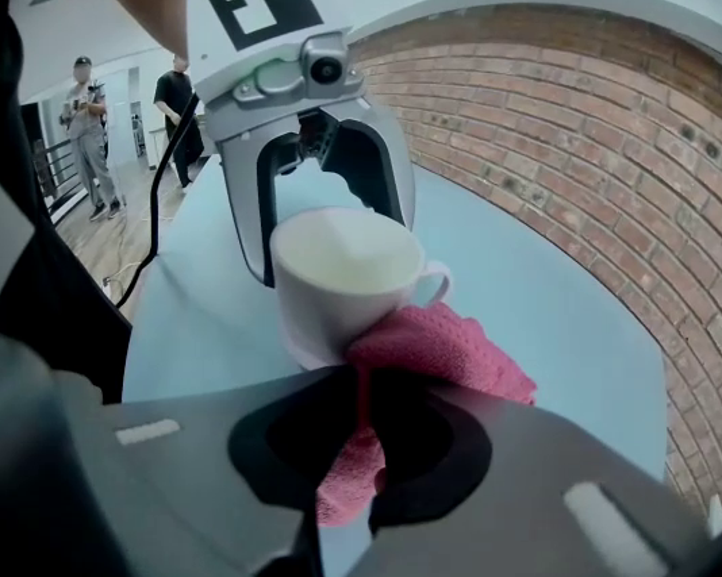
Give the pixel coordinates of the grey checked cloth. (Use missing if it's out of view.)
missing
depth from camera for the bunched pink cloth @ [437, 345]
Use cm. Digits only. (Use missing if it's out of view.)
9.3
distance camera the point at [376, 146]
Use cm. Digits only.
11.3
Find the distance between the point at [540, 143] and the camera. Use cm. Digits only.
35.4
